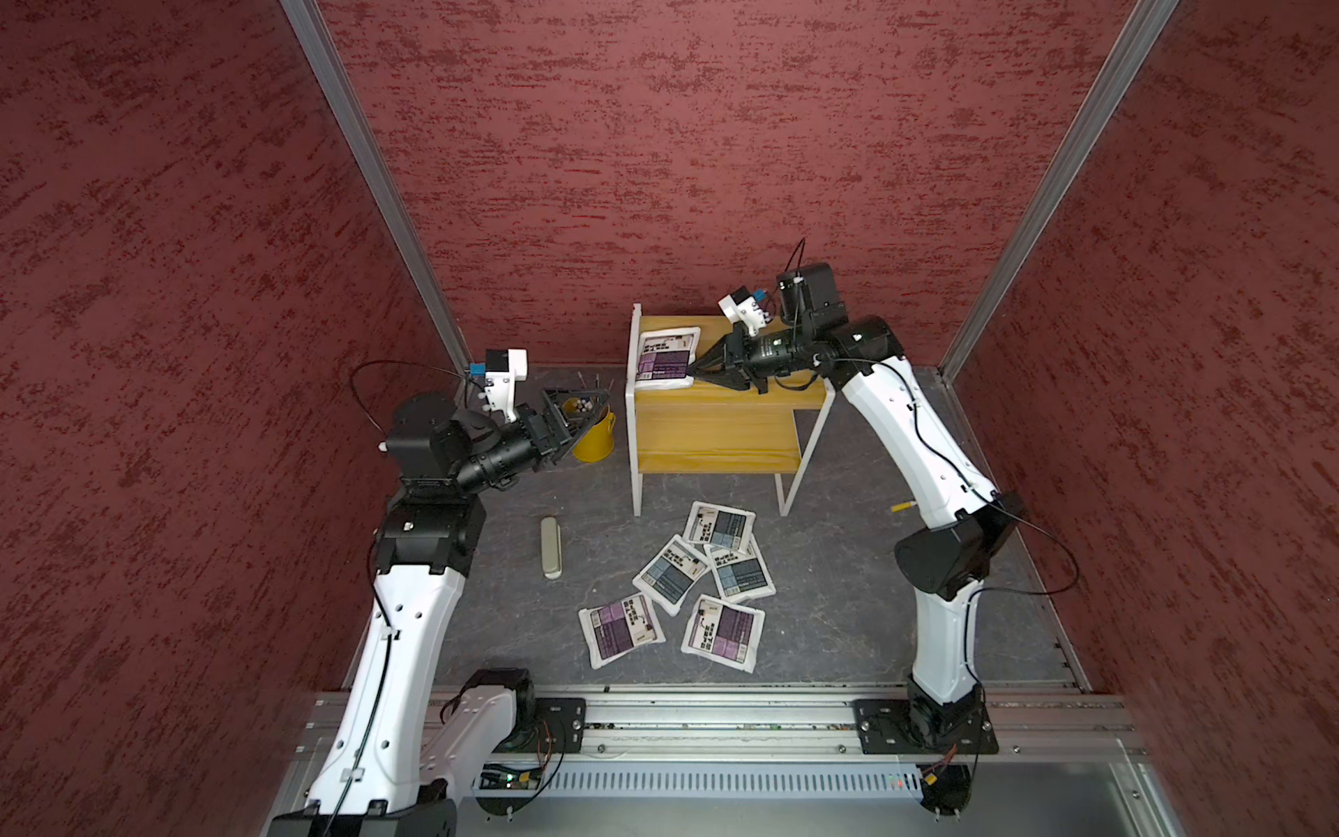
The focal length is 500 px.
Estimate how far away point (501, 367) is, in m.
0.580
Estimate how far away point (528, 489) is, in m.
1.017
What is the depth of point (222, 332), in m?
0.610
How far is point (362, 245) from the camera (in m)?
0.881
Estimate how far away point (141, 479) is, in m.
0.522
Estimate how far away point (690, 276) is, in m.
1.066
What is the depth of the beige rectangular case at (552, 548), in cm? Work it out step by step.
Edges: (552, 516), (552, 579)
True span ≈ 11.2 cm
Span in the image = 579 - 516 = 63 px
Distance = focal length × true span / span in the image = 500 × 11.2 / 63 = 88.9 cm
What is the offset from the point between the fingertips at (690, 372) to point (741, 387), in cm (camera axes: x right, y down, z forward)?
6.9, 2.3, -3.6
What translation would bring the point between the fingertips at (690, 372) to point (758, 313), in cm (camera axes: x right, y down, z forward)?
9.5, -8.2, -1.9
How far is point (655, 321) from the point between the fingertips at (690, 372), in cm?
16.4
